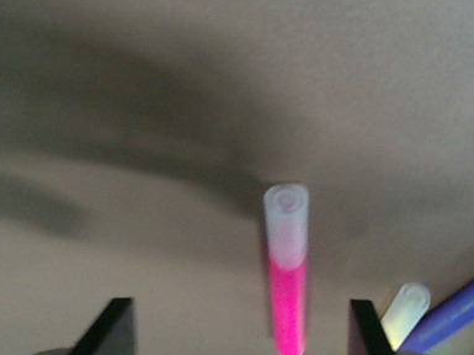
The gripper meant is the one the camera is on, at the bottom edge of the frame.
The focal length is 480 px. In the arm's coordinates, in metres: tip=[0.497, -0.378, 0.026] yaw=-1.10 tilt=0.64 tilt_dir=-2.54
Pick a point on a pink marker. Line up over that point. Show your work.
Pink marker: pixel (289, 282)
Spot straight below the gripper: (234, 249)
Error right in the picture ~ 0.022 m
Error up in the picture ~ -0.017 m
Picture right, in the arm's axes = (cos(yaw), sin(yaw)) = (cos(-1.10), sin(-1.10)) = (0.454, -0.891)
Picture up, in the arm's axes = (-sin(yaw), cos(yaw)) = (0.891, 0.454)
Move = error right * picture right + error up * picture up = 0.022 * (0.454, -0.891) + (-0.017) * (0.891, 0.454) = (-0.005, -0.027) m
New position = tip + move = (0.497, -0.378) + (-0.005, -0.027) = (0.492, -0.405) m
Distance to move = sqrt((-0.005)**2 + (-0.027)**2) = 0.027 m
Already lined up (within 0.02 m)? 0.027 >= 0.02, so no
